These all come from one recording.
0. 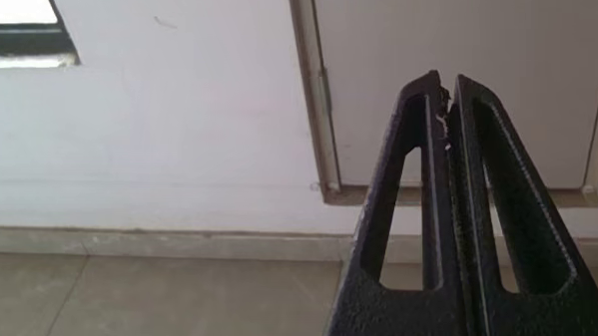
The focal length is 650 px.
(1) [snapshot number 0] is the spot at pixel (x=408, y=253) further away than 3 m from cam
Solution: no
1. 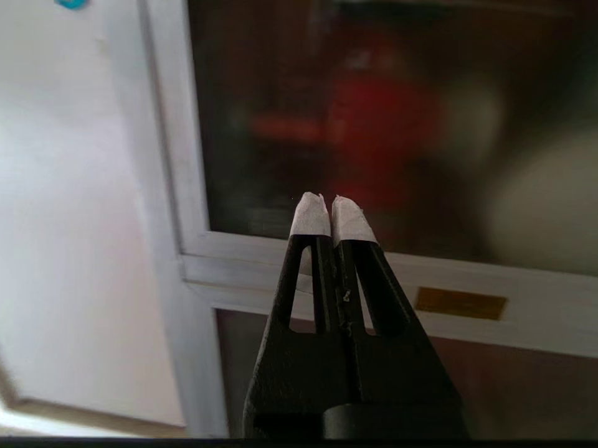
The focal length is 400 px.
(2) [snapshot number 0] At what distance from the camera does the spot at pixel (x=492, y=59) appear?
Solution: 1.09 m
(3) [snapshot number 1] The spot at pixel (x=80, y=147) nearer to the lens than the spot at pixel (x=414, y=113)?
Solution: no
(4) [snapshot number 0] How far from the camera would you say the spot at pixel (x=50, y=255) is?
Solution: 1.63 m
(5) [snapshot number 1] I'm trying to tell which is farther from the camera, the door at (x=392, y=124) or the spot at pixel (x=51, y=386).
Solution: the spot at pixel (x=51, y=386)
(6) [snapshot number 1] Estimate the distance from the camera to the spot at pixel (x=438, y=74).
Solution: 0.33 m
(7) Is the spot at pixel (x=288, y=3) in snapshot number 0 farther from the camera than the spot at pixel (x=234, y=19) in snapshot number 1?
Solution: yes
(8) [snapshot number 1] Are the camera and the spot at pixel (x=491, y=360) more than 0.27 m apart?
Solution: yes
